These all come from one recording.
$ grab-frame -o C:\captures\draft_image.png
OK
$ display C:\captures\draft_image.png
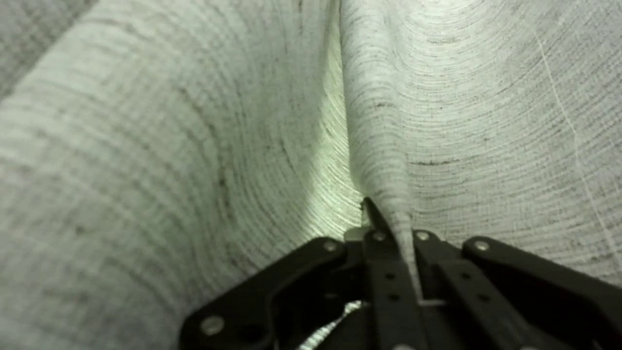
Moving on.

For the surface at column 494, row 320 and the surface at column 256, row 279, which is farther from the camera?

the surface at column 256, row 279

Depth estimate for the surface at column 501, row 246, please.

0.119 metres

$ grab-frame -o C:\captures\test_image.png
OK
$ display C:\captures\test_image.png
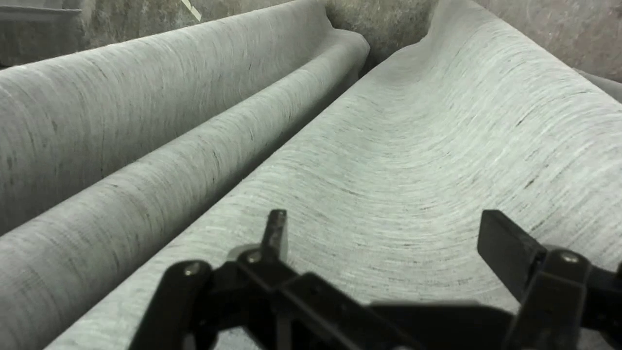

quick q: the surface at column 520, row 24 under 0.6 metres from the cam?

no

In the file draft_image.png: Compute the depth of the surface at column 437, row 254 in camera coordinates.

0.116 metres

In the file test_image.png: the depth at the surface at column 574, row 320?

0.082 metres

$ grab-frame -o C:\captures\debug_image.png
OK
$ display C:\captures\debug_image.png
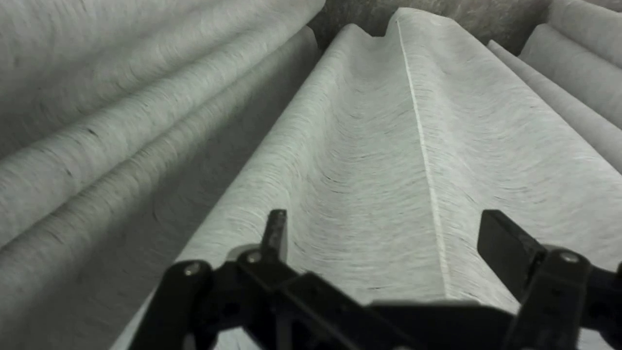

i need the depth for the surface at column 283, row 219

0.146 metres

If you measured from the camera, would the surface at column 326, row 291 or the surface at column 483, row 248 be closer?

the surface at column 326, row 291

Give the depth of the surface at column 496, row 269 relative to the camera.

0.144 metres

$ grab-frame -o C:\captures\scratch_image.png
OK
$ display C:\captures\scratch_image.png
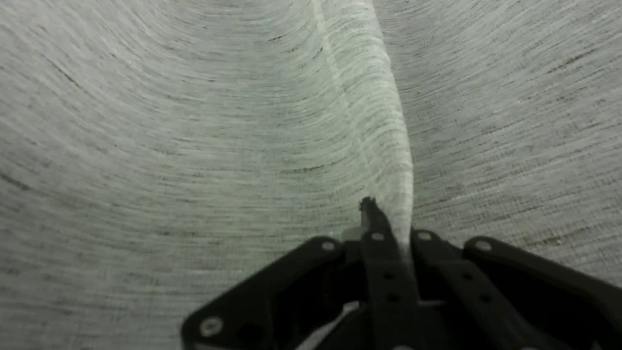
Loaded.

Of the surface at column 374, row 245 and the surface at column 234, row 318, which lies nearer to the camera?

the surface at column 234, row 318

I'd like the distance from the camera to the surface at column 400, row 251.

0.128 metres

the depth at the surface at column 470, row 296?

0.089 metres

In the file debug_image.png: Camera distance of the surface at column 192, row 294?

0.097 metres

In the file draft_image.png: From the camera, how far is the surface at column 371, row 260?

0.107 metres

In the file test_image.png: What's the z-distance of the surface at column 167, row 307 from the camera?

0.092 metres

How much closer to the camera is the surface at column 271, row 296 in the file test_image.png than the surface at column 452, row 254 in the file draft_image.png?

0.021 metres

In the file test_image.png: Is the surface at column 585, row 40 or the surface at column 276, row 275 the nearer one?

the surface at column 276, row 275

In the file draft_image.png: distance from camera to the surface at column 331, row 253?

0.116 metres

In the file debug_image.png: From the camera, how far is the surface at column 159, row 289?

0.099 metres

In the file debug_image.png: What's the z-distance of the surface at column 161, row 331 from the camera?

0.084 metres

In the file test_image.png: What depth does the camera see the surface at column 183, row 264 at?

0.109 metres

